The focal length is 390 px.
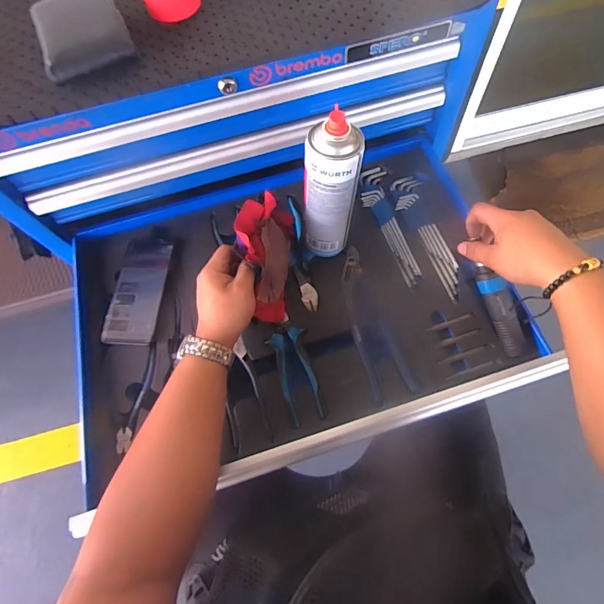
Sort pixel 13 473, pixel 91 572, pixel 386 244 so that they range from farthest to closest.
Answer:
pixel 13 473 > pixel 386 244 > pixel 91 572

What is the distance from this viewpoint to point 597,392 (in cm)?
36.0

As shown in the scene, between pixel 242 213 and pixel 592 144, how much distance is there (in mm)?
1616

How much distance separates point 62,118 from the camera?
1.349 ft

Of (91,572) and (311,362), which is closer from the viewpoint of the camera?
(91,572)

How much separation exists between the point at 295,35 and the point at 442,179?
1.094 feet

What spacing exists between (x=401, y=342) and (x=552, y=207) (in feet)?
3.892

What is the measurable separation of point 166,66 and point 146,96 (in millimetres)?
40

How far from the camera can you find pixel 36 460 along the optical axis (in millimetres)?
1324

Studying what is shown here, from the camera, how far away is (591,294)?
0.359 meters

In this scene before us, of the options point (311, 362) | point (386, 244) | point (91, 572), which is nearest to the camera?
point (91, 572)

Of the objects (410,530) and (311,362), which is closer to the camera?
(311,362)

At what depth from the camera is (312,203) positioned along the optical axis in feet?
1.550

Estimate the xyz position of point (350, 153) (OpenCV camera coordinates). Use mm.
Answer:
(53, -162, 412)

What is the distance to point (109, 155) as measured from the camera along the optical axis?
54.7 cm

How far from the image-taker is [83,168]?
542mm

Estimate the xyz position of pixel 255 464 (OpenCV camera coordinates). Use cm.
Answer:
(-5.2, 18.2, 46.7)

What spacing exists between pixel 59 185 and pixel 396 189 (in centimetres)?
49.9

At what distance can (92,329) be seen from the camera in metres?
0.580

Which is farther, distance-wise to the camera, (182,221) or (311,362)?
(182,221)

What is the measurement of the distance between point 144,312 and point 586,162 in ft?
5.397

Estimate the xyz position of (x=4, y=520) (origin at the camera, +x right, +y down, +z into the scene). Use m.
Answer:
(-0.901, 0.655, 1.286)

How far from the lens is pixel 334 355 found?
0.531 m
